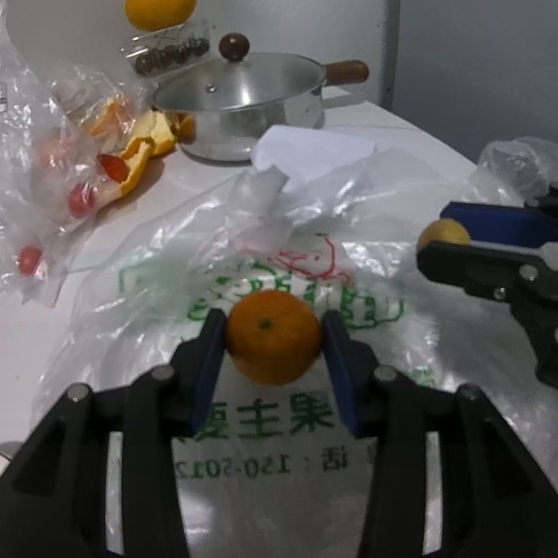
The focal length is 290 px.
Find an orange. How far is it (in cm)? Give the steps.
Pixel: (272, 329)
Edge pixels: (226, 337), (320, 337)
Apparent size = 320 - 226 = 94 px
Actual size ≈ 3.7 cm
Distance from the camera = focal length · actual size / apparent size = 290 · 3.7 / 94 = 11.4 cm
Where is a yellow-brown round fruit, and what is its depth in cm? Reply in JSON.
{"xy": [445, 230], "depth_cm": 11.0}
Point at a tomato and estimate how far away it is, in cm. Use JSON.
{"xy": [83, 195], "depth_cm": 20.8}
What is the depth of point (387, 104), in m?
0.730
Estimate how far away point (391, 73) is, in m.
0.657
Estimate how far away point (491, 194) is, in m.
0.129
